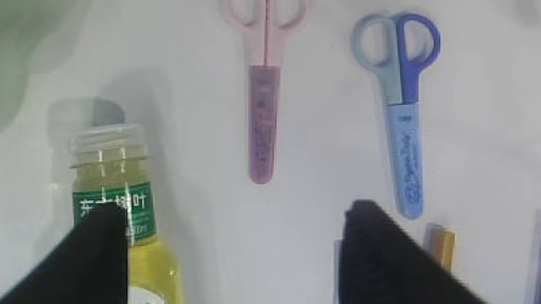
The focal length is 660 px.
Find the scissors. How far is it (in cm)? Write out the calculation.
Location: (400, 69)
Opposite edges: (396, 16), (396, 197)
Span in pixels = 197 - 16 = 181 px
Real span ≈ 10.9 cm
Distance from the camera = focal length × real span / span in pixels = 660 × 10.9 / 181 = 39.7 cm
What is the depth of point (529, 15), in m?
0.419
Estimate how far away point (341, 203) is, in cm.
39.2
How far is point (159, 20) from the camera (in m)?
0.385
